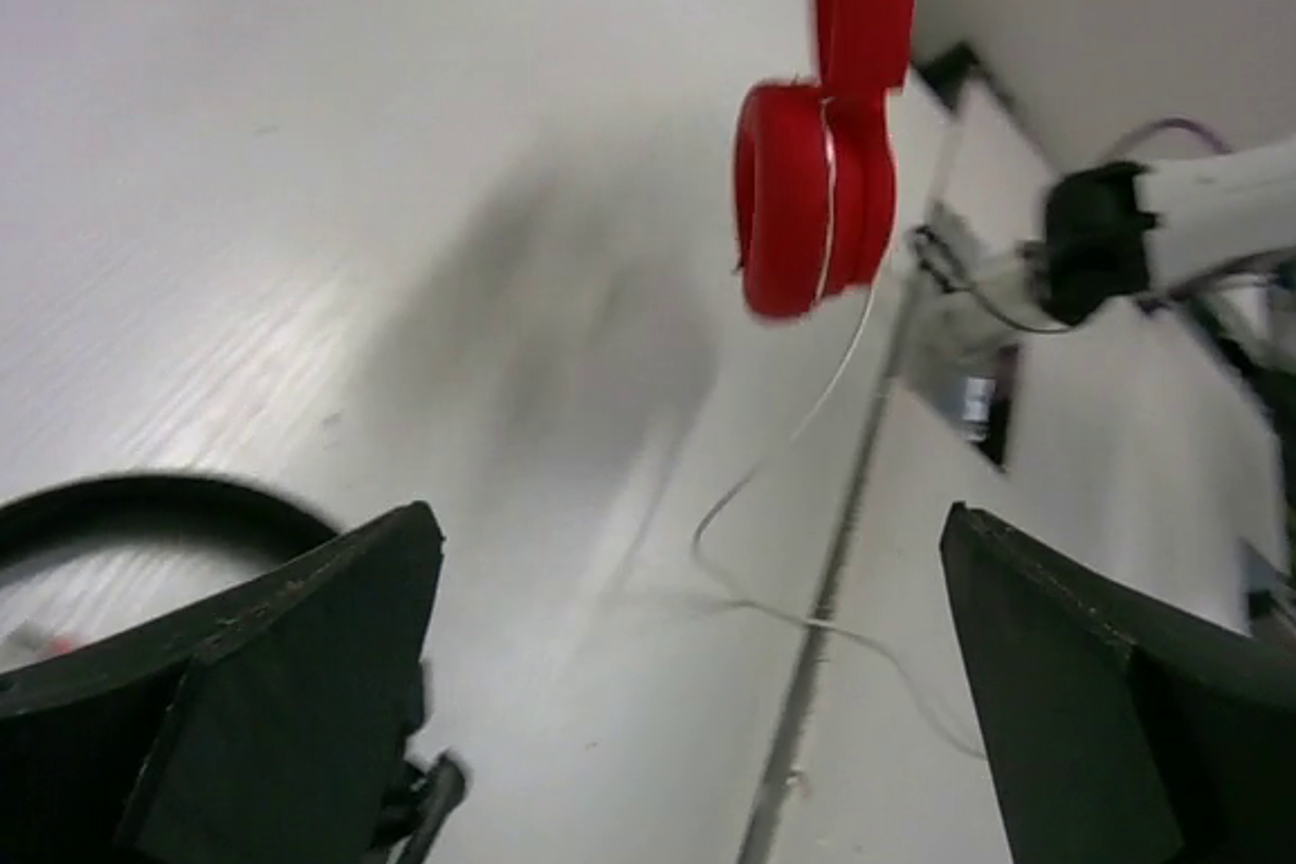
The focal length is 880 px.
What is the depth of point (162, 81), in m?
0.36
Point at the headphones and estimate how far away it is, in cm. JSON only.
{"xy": [816, 189], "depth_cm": 28.4}
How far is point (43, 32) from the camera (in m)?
0.34
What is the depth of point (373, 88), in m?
0.43
